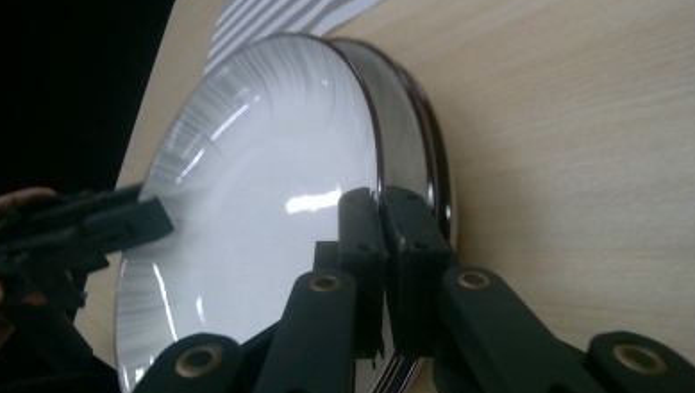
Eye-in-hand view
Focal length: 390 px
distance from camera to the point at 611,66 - 12.3 cm
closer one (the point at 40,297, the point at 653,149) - the point at 653,149
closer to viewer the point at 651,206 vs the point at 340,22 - the point at 651,206
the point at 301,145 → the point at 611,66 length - 13.5 cm
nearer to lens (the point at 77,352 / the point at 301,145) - the point at 301,145
